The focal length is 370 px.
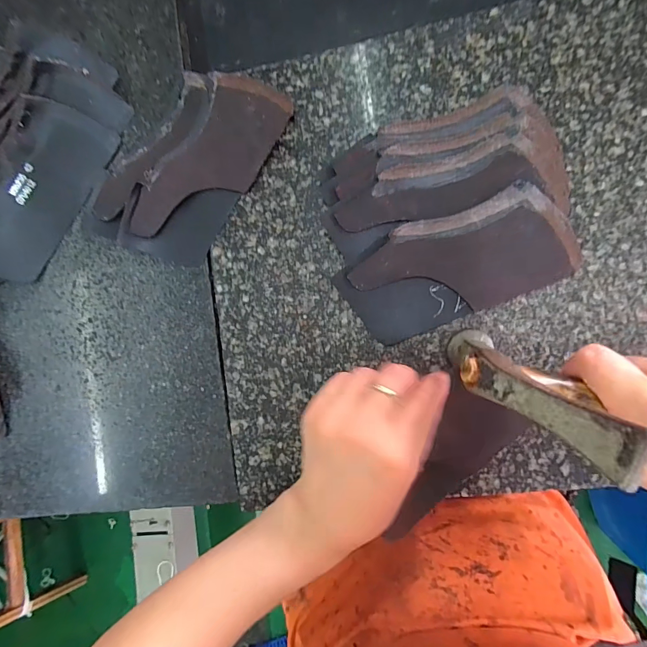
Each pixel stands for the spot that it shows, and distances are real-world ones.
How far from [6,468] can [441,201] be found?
1.418 ft

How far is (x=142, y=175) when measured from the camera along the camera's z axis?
0.962 ft

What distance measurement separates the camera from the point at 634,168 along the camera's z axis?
0.845 feet

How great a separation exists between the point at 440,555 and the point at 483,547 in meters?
0.040

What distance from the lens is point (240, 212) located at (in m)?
0.298

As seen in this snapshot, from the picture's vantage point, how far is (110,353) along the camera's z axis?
31.4 centimetres

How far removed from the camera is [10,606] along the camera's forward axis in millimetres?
949

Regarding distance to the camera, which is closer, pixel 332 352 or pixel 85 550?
pixel 332 352

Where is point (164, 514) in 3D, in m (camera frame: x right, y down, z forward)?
(-0.371, 0.444, 0.851)

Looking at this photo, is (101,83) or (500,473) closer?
(500,473)

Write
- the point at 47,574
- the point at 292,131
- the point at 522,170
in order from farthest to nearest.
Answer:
the point at 47,574, the point at 292,131, the point at 522,170

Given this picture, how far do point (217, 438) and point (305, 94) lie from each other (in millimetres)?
283

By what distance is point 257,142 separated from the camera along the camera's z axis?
0.960 feet

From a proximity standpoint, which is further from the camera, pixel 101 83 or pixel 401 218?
pixel 101 83

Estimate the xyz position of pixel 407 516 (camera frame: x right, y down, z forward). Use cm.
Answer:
(5.8, 13.4, 25.6)

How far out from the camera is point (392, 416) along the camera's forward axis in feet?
0.701

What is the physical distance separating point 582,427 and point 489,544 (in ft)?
0.809

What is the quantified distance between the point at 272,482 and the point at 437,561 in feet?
0.537

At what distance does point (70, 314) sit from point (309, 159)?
0.245 m

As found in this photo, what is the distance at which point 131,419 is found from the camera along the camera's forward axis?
311 mm

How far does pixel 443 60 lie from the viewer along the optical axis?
279 millimetres

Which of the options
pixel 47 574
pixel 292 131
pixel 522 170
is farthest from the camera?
pixel 47 574

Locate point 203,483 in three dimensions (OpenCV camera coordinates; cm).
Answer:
(-9.8, 13.0, 29.8)
